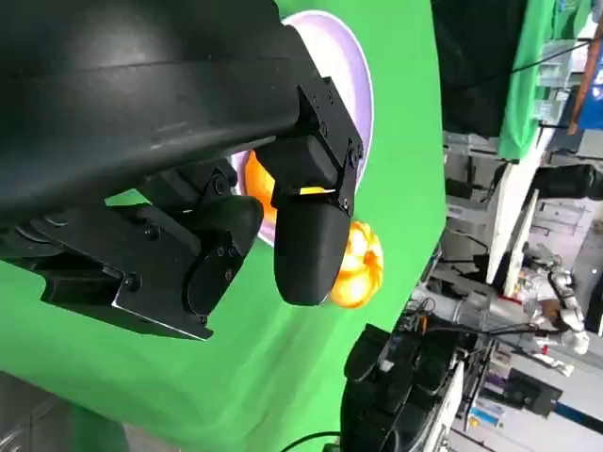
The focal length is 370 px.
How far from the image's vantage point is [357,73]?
0.364m

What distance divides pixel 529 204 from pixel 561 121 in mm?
1898

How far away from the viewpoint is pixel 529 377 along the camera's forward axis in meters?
3.573

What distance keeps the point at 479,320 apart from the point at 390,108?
10.598 feet

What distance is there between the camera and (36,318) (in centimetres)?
19.7

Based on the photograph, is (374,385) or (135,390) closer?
(135,390)

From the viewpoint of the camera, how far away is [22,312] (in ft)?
0.625

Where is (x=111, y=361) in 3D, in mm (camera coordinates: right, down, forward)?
(-127, 88, 240)

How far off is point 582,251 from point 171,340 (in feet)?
14.579

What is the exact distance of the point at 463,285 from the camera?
3.502 m

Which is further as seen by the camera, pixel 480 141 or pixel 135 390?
pixel 480 141

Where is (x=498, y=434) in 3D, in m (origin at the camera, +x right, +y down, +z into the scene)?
(1.928, 2.088, 3.678)

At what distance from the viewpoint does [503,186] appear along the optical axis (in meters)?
1.150

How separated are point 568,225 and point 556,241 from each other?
0.196 metres

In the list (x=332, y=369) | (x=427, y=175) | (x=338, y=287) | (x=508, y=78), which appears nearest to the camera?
(x=338, y=287)

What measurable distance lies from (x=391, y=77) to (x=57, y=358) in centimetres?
43.6

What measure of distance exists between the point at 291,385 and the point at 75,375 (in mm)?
270

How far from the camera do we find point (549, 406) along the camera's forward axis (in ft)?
11.288

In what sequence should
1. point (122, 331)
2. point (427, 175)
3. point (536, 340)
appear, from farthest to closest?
1. point (536, 340)
2. point (427, 175)
3. point (122, 331)

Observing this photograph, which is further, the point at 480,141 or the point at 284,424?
the point at 480,141

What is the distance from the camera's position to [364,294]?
0.450 metres

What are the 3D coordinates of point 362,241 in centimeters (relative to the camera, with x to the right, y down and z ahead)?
(6.7, 1.7, 45.0)

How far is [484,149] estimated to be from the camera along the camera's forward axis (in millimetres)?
1029
